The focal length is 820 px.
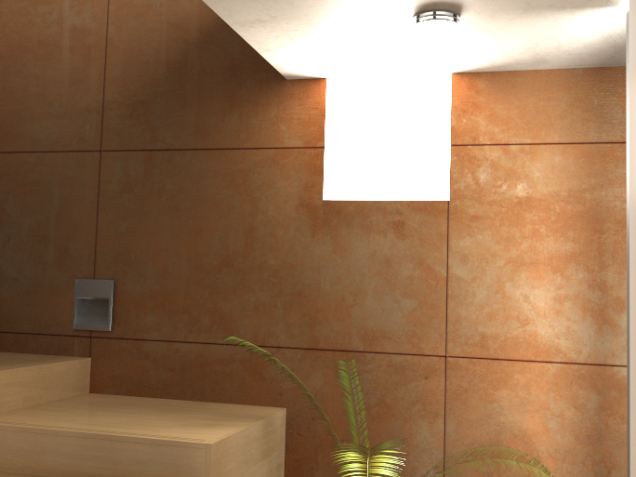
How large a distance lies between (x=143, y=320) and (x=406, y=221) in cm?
142

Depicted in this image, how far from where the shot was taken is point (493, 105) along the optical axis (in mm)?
3823

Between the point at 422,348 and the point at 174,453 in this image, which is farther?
the point at 422,348

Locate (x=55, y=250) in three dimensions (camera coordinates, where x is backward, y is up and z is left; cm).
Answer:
(-430, -6, 139)

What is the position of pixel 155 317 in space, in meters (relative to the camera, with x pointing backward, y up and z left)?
(-4.14, -0.40, 0.82)

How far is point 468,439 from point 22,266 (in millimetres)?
2441

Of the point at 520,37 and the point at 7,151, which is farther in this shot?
the point at 7,151

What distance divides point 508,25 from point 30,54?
2.62 m

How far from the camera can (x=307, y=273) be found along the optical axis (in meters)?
3.98

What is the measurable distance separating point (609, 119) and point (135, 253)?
2357mm

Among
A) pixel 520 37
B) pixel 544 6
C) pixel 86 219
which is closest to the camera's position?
pixel 544 6

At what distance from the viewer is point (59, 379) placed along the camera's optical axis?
391 cm

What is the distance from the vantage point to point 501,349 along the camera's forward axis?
3.74 m

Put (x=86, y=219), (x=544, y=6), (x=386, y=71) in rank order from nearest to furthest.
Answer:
(x=544, y=6) < (x=386, y=71) < (x=86, y=219)

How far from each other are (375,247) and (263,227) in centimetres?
56

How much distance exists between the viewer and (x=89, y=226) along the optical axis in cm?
427

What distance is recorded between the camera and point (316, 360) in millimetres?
3937

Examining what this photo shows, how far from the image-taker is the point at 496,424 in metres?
3.73

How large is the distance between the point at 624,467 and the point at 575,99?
1.61m

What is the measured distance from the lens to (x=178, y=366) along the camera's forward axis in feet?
13.4

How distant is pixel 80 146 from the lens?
431 cm

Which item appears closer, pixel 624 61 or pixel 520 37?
pixel 520 37

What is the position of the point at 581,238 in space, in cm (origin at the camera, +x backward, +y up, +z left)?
(-370, 0, -116)
